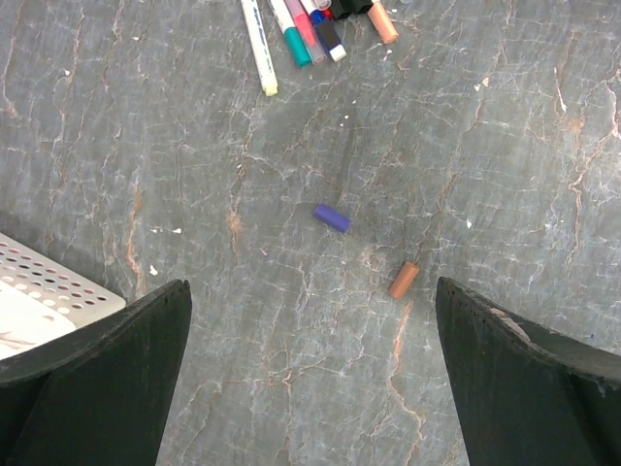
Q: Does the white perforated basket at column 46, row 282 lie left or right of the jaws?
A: left
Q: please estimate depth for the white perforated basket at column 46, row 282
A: 37.3 cm
